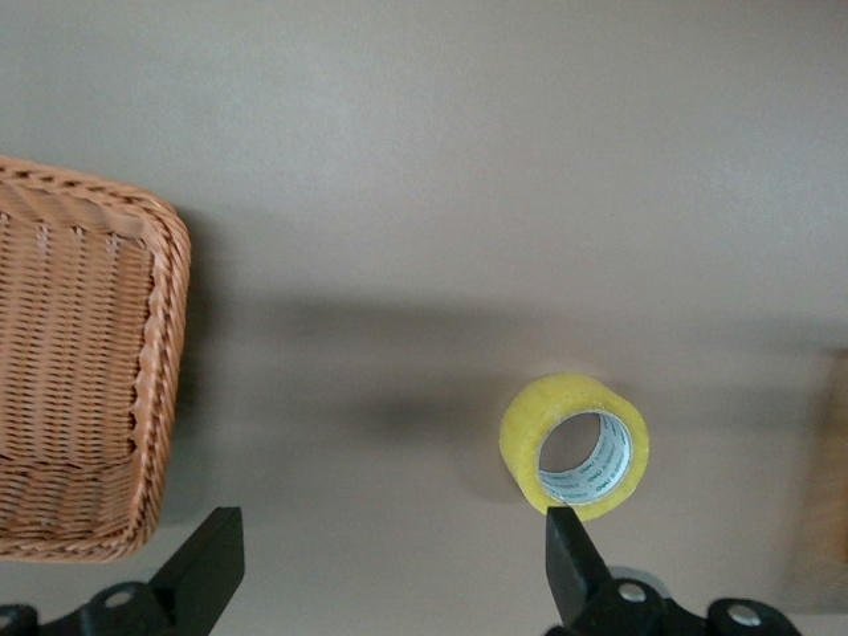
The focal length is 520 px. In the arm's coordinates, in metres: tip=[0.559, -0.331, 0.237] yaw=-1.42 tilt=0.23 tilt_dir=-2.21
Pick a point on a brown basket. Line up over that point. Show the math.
Brown basket: at (93, 248)
Going straight down, the gripper lands at: (364, 332)
Error right in the image: about -0.179 m
Error up in the image: about 0.070 m
Image right, in the arm's axes = (cos(yaw), sin(yaw)) = (cos(-1.42), sin(-1.42)) = (0.150, -0.989)
Image up, in the arm's axes = (-sin(yaw), cos(yaw)) = (0.989, 0.150)
Move = error right * image right + error up * image up = -0.179 * (0.150, -0.989) + 0.070 * (0.989, 0.150) = (0.042, 0.188) m
New position = tip + move = (0.559, -0.331) + (0.042, 0.188) = (0.601, -0.143) m
Distance to move = sqrt(0.042^2 + 0.188^2) = 0.193 m
Lined up to begin with (within 0.02 m)? 0.193 >= 0.02, so no
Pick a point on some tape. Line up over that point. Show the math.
Tape: at (592, 486)
Going straight down, the gripper lands at: (364, 332)
Error right in the image: about 0.173 m
Error up in the image: about -0.129 m
Image right, in the arm's axes = (cos(yaw), sin(yaw)) = (cos(-1.42), sin(-1.42)) = (0.150, -0.989)
Image up, in the arm's axes = (-sin(yaw), cos(yaw)) = (0.989, 0.150)
Move = error right * image right + error up * image up = 0.173 * (0.150, -0.989) + (-0.129) * (0.989, 0.150) = (-0.102, -0.190) m
New position = tip + move = (0.559, -0.331) + (-0.102, -0.190) = (0.457, -0.521) m
Distance to move = sqrt((-0.102)^2 + (-0.190)^2) = 0.216 m
Lined up to begin with (within 0.02 m)? 0.216 >= 0.02, so no
